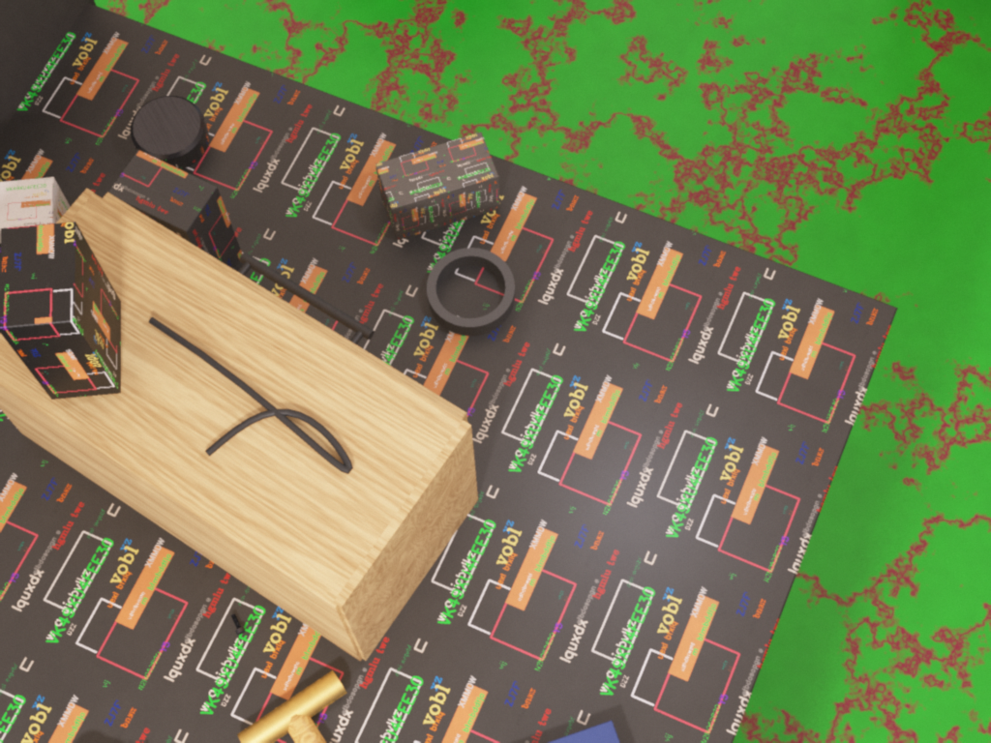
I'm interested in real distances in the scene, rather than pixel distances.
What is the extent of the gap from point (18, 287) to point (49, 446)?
0.345 metres

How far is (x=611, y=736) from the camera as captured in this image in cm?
146.9

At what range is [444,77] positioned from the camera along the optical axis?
2631 mm

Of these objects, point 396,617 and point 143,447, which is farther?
point 396,617

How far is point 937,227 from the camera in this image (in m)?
2.500

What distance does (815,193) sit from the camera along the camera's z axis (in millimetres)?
2530

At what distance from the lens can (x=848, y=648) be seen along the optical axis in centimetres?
223.3

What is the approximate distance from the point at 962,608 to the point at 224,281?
4.326 ft

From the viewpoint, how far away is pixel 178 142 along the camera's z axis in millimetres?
1725

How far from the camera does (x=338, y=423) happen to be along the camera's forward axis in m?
1.392

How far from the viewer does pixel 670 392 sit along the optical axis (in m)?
1.634

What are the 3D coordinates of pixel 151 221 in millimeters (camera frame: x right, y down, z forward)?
(-337, -147, 1489)

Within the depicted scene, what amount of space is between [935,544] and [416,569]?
1081mm

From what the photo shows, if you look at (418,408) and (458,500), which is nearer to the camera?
(418,408)

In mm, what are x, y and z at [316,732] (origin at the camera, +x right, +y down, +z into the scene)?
(-174, 352, 1480)

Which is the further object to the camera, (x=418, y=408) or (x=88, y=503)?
(x=88, y=503)

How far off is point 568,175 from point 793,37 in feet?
1.576
